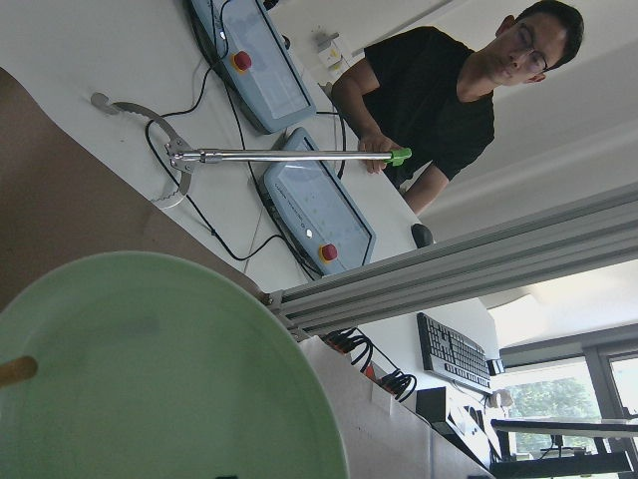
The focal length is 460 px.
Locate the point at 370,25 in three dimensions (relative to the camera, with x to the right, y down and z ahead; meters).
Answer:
(0.242, -1.018, 2.182)

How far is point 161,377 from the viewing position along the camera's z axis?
0.718 ft

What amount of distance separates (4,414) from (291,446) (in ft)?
0.417

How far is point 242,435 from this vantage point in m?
0.214

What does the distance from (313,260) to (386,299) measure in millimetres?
391

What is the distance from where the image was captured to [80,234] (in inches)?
14.88

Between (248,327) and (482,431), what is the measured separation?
3.429ft

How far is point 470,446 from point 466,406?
115mm

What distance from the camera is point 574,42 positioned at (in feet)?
3.750

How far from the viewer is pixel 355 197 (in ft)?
3.521

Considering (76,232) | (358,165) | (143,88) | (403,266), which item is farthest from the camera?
(358,165)

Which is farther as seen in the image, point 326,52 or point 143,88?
point 326,52

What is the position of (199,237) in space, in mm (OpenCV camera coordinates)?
(-164, -6, 638)

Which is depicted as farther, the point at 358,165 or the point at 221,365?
the point at 358,165

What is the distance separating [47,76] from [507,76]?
1112mm

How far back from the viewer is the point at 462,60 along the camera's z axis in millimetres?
1326

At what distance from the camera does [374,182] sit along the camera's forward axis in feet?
3.950

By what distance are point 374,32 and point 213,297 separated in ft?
7.394

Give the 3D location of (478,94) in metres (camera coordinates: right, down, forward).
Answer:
(0.459, -0.422, 1.328)

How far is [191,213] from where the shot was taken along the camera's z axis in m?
0.638

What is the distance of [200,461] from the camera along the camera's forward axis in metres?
0.208

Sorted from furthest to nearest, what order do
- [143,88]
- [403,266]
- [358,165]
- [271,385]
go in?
[358,165] > [143,88] > [403,266] > [271,385]

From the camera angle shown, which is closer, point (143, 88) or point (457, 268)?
point (457, 268)
